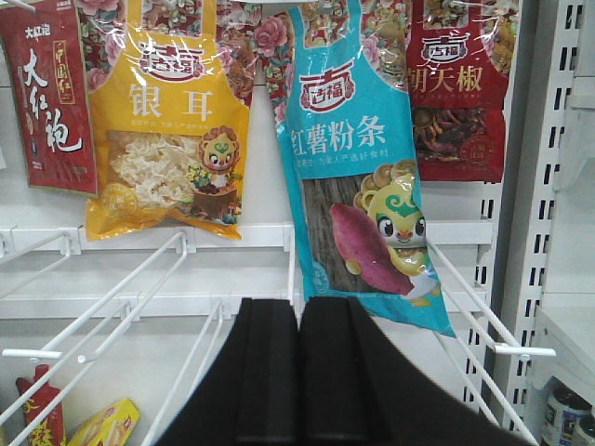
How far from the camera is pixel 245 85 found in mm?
550

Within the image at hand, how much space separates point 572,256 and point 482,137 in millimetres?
249

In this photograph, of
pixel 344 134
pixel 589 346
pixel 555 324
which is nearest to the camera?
pixel 344 134

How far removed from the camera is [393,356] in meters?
0.09

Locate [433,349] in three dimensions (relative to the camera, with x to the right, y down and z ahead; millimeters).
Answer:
(202, 212, 686)

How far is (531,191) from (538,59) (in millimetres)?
177

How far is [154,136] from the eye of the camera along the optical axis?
20.51 inches

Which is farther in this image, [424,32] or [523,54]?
[523,54]

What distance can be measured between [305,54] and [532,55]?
329 mm

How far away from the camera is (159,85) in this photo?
50.6cm

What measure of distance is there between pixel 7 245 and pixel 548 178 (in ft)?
2.37

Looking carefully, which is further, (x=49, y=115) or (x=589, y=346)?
(x=589, y=346)

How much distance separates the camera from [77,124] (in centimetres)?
50.9

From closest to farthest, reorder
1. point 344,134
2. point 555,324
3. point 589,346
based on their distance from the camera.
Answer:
point 344,134
point 589,346
point 555,324

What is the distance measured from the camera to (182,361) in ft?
2.25

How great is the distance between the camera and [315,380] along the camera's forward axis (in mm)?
85

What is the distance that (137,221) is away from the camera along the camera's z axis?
1.818 ft

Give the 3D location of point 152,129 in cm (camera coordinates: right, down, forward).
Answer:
(-16.2, -8.7, 51.3)

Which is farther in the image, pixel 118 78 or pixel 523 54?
pixel 523 54

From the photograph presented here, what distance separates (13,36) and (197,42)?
0.22m

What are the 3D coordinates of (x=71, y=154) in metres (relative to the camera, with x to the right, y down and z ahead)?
(-0.257, -0.060, 0.525)

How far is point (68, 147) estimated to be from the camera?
0.52m

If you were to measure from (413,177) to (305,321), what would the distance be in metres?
0.39
